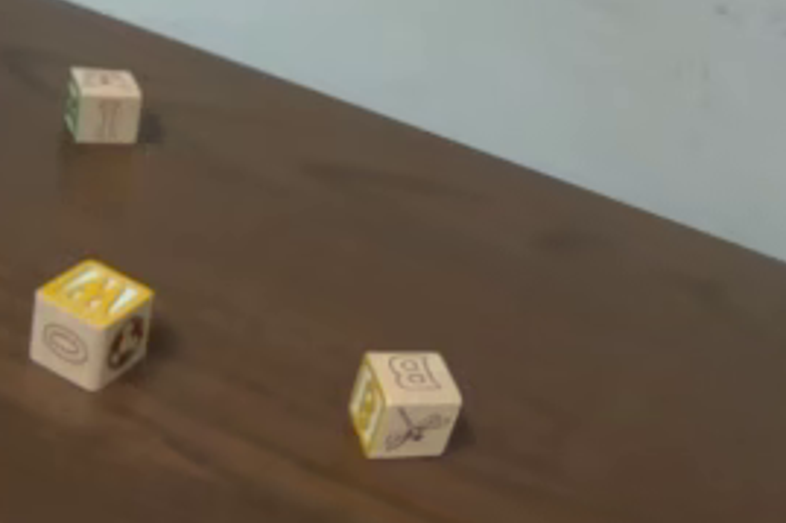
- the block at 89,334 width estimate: 4.4 centimetres
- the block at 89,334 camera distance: 33.0 centimetres
